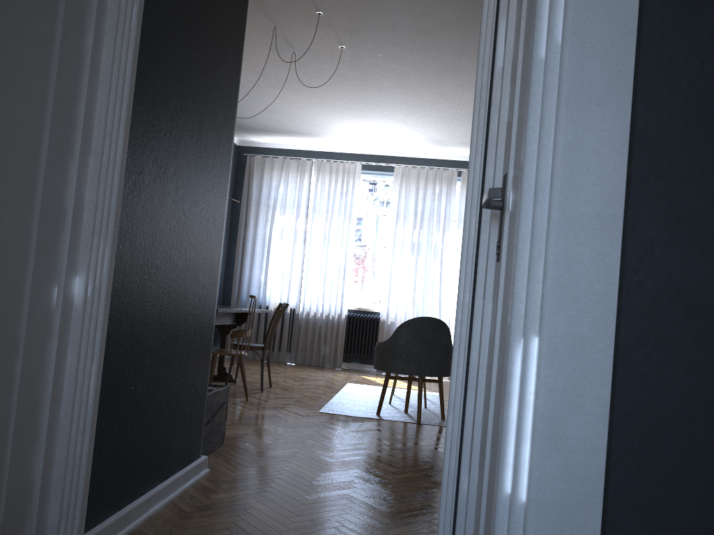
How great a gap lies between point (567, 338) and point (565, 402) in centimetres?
7

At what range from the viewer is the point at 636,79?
684mm

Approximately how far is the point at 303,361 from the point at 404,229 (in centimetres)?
222

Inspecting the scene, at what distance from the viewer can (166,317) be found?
232cm

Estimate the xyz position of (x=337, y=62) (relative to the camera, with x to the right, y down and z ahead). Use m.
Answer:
(-0.17, -1.93, 5.53)

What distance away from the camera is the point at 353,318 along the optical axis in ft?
27.2

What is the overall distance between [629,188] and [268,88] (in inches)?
241

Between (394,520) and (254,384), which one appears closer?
(394,520)

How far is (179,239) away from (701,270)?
201cm

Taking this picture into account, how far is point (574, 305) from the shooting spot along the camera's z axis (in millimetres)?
648

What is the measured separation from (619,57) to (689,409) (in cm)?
38

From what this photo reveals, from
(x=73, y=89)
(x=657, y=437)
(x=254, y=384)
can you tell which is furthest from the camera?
(x=254, y=384)

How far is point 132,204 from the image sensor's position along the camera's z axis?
197cm

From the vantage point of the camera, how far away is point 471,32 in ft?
15.5

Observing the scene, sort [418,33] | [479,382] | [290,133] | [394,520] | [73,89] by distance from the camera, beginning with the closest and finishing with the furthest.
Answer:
[479,382] < [73,89] < [394,520] < [418,33] < [290,133]

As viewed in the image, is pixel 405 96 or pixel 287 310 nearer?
pixel 405 96

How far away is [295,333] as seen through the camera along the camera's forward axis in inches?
325

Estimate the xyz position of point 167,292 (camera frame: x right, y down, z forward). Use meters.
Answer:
(-0.71, 0.06, 2.30)

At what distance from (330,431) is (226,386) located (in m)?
0.95

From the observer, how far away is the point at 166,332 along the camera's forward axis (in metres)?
2.33

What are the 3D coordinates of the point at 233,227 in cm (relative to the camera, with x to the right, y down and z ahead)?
(-173, -70, 864)

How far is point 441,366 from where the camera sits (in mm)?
4755
